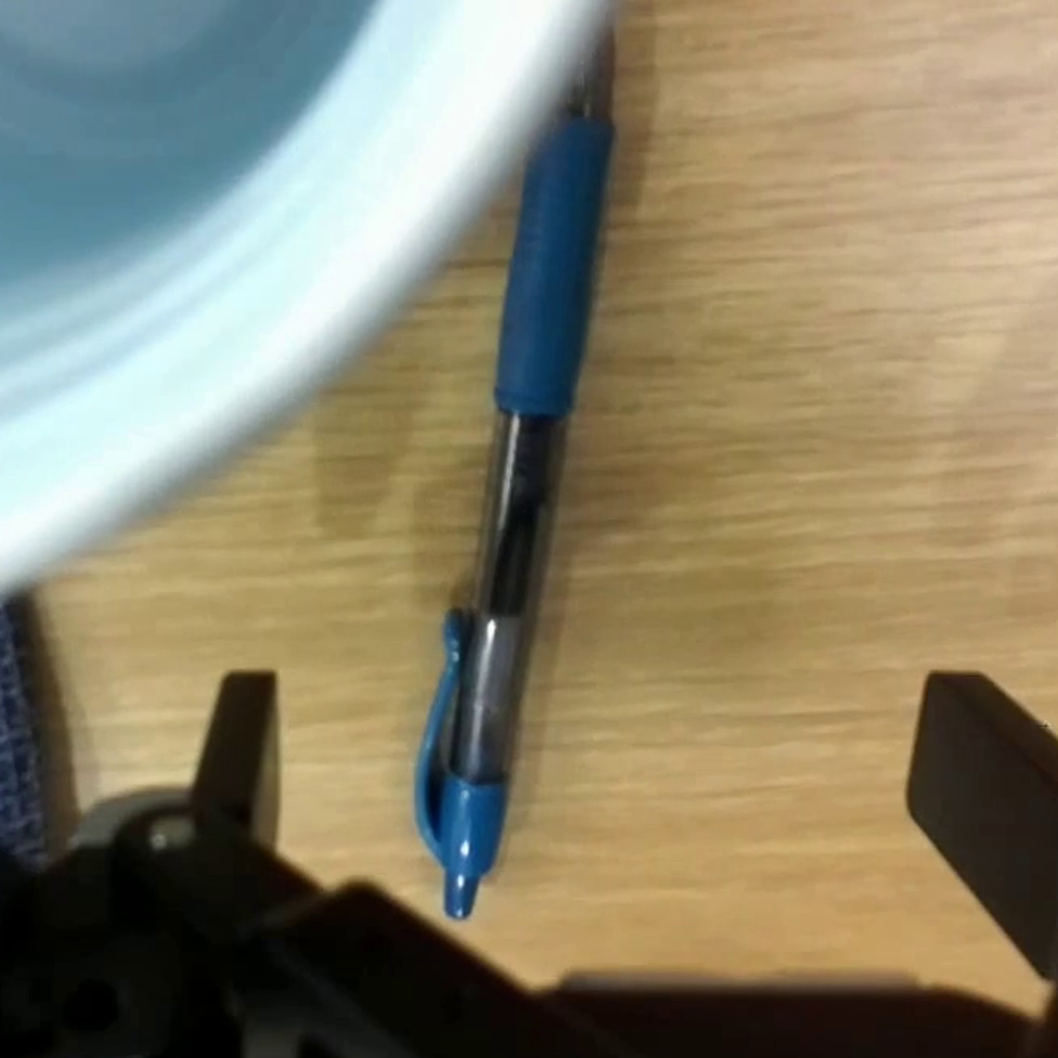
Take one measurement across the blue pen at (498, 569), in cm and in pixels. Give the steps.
True span ≈ 12.5 cm
Edge pixels: (443, 895), (584, 71)
Span in the image = sqrt((584 - 443)^2 + (895 - 71)^2) = 836 px
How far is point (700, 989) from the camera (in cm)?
9.7
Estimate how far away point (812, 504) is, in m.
0.176
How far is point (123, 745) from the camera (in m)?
0.192
